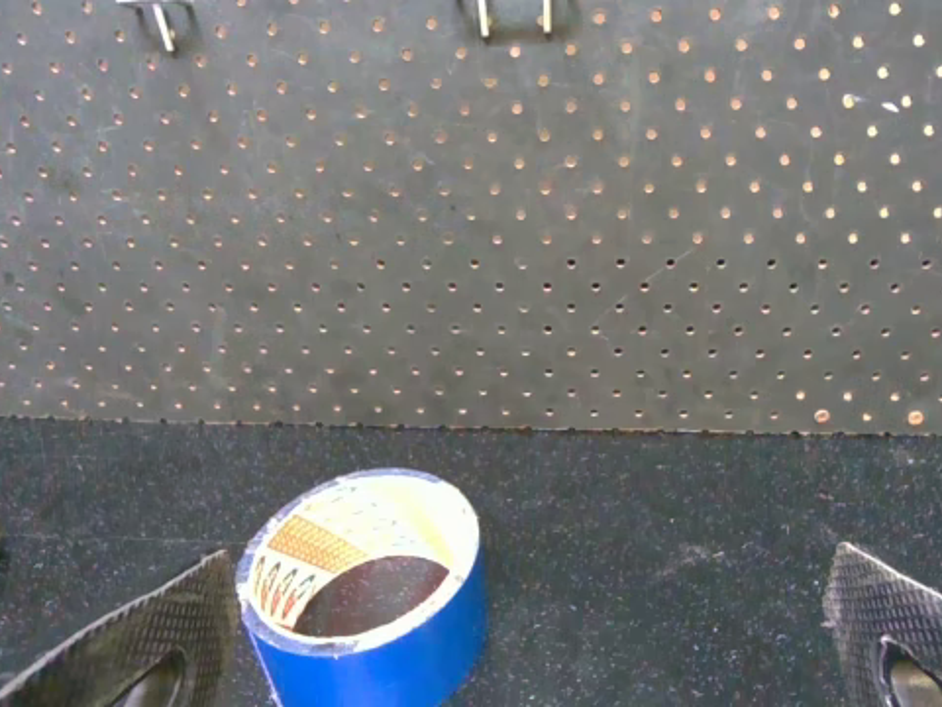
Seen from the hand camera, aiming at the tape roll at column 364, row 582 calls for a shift down.
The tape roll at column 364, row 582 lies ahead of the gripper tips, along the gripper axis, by 13 cm.
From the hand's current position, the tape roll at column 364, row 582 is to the left.
